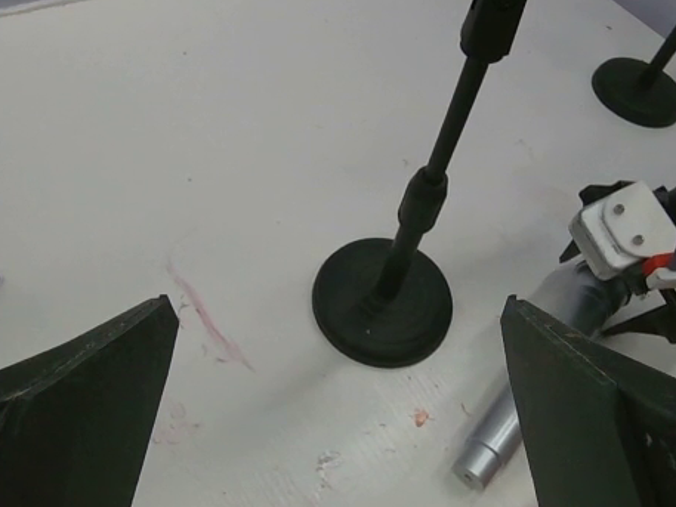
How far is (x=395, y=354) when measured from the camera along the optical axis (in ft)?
1.39

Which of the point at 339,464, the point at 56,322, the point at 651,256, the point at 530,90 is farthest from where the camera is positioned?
the point at 530,90

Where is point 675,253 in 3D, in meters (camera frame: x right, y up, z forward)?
(0.185, 0.000, 0.307)

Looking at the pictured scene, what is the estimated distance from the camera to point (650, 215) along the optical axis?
0.31 m

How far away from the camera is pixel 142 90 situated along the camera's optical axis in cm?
55.2

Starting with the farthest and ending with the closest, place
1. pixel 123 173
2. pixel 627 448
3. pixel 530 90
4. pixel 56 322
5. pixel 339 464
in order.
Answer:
pixel 530 90
pixel 123 173
pixel 56 322
pixel 339 464
pixel 627 448

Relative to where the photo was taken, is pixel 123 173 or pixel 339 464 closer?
pixel 339 464

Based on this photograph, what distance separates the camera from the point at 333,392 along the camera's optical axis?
1.345ft

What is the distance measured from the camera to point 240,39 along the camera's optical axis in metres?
0.62

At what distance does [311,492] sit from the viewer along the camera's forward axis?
14.58 inches

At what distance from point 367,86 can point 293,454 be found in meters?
0.38

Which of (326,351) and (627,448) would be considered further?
(326,351)

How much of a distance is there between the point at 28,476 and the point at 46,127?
19.30 inches

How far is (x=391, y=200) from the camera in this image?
519mm

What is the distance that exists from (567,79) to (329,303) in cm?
43.6

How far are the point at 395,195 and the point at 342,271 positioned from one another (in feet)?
0.36

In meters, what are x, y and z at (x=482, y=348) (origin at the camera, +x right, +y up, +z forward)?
(0.113, -0.073, 0.447)

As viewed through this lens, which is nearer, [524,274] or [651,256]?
[651,256]

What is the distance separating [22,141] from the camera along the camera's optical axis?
497mm

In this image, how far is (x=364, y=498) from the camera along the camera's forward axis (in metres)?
0.37

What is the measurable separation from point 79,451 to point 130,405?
0.88 inches

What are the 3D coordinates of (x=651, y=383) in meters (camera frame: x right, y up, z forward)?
(0.049, -0.020, 0.089)

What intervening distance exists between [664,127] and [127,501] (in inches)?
27.33
